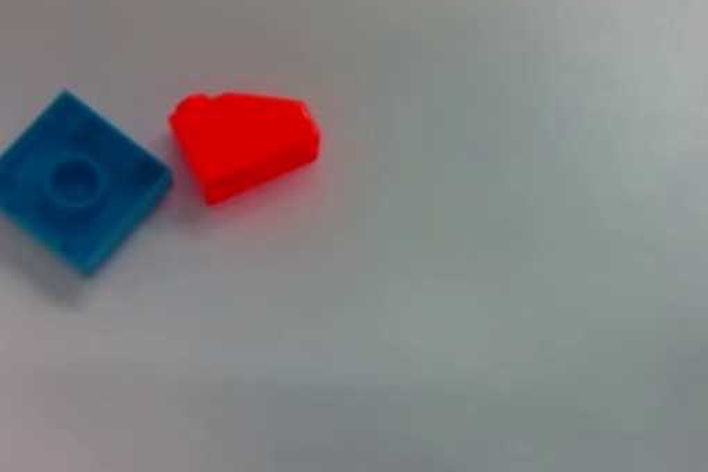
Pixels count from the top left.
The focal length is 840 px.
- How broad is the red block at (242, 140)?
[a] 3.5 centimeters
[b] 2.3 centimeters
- b
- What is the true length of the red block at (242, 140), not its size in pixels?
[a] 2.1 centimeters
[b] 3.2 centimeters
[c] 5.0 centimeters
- b
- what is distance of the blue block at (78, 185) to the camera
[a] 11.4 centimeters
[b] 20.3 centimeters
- b
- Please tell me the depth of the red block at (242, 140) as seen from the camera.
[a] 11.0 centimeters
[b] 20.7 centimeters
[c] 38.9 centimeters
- b
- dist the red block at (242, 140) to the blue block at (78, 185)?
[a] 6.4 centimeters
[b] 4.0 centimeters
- b
